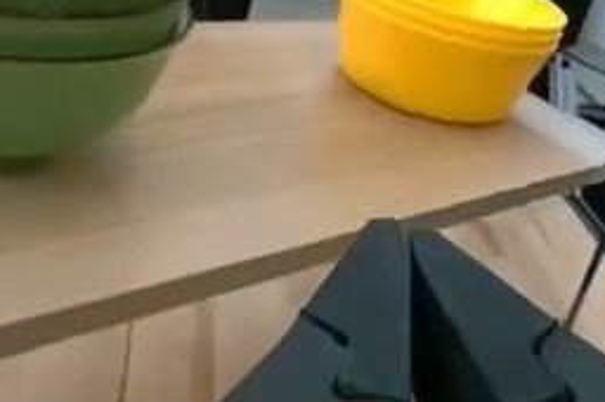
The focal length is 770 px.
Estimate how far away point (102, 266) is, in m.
0.220
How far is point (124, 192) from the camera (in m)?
0.254
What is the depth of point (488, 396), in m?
0.066
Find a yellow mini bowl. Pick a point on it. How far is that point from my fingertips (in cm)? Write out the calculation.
Where the fingertips would meet: pixel (415, 260), depth ≈ 11.0 cm
Yellow mini bowl: pixel (450, 81), depth ≈ 36.9 cm
Forward = object depth - fingertip depth = 36.9 - 11.0 = 25.9 cm
Right of the fingertips ≈ 4.1 cm
Down from the fingertips ≈ -4.0 cm
Distance = √(forward² + right² + down²) = √(25.9² + 4.1² + (-4.0)²) = 26.5 cm
